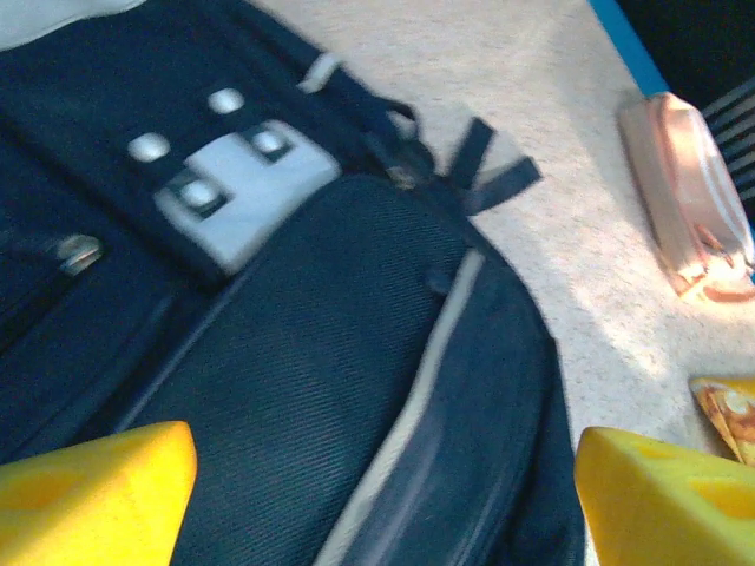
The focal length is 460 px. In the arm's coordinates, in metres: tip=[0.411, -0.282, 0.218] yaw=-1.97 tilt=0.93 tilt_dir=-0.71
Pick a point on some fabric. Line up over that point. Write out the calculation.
Fabric: at (330, 354)
Where the gripper would land: (282, 460)
Error right in the image ≈ 0.018 m
Error up in the image ≈ 0.047 m
Image right, in the arm's axes = (cos(yaw), sin(yaw)) = (cos(-1.97), sin(-1.97)) = (-0.389, -0.921)
Image up, in the arm's axes = (-sin(yaw), cos(yaw)) = (0.921, -0.389)
Move = error right * image right + error up * image up = 0.018 * (-0.389, -0.921) + 0.047 * (0.921, -0.389) = (0.036, -0.035) m
New position = tip + move = (0.411, -0.282) + (0.036, -0.035) = (0.447, -0.317) m
Length of the move = sqrt(0.036^2 + (-0.035)^2) = 0.050 m
Lined up already (within 0.02 m)? 0.050 >= 0.02, so no
